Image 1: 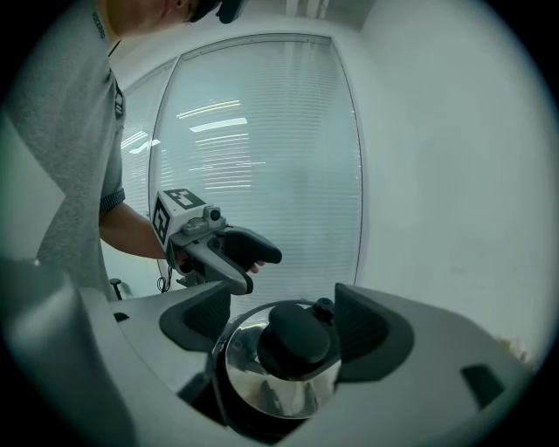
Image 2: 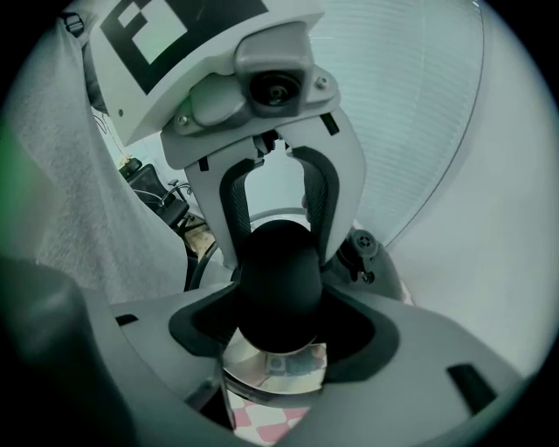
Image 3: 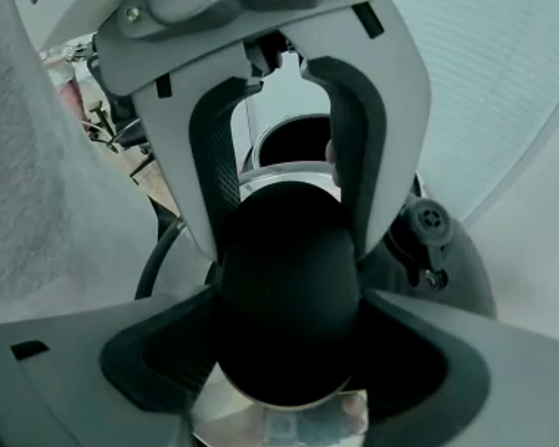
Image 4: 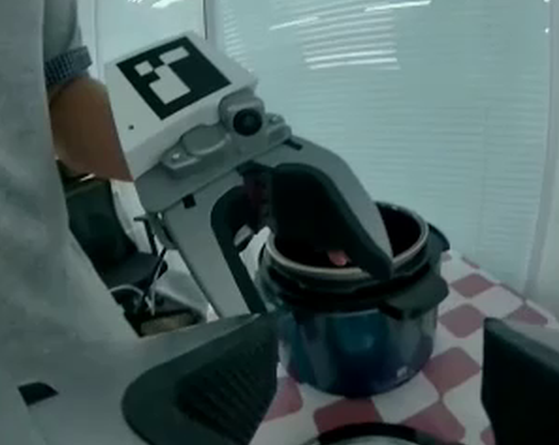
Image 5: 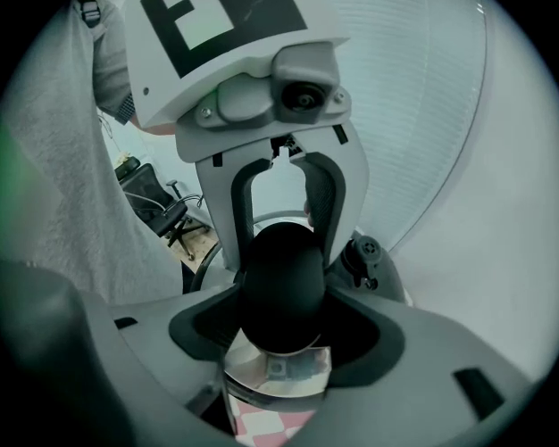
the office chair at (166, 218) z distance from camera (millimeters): 1167
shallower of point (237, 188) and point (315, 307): point (315, 307)
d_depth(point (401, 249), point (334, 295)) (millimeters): 412
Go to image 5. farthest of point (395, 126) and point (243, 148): point (395, 126)
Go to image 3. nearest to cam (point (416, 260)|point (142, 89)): point (142, 89)
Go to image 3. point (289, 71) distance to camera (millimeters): 696
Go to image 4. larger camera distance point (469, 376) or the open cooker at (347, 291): point (469, 376)
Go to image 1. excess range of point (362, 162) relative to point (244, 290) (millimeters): 371
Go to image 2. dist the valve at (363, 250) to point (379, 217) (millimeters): 479
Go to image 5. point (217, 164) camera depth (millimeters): 90
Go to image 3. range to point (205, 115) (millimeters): 92
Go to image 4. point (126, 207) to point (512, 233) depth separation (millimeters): 1342
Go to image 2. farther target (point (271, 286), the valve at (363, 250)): valve at (363, 250)
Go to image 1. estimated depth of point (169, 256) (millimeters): 150
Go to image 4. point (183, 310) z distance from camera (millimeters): 1928
